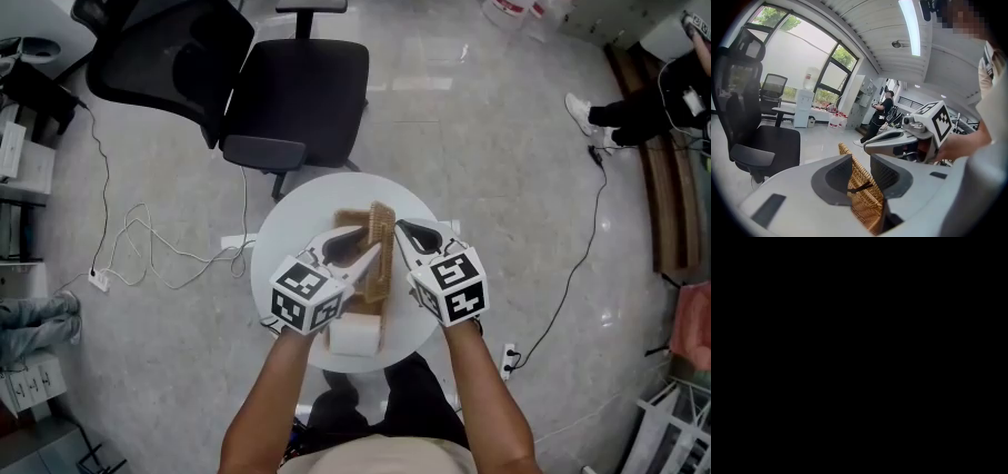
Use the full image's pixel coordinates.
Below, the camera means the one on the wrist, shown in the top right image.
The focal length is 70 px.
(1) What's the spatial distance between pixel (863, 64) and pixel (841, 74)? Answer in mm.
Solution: 906 millimetres.
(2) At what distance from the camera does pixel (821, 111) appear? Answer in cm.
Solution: 185.8 centimetres.
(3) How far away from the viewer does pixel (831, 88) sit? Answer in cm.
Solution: 207.5 centimetres.
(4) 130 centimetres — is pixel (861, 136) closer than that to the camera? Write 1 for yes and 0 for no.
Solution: 0
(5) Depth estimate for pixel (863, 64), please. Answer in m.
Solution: 2.189 metres.
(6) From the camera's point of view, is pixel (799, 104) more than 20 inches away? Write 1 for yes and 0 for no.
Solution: 1
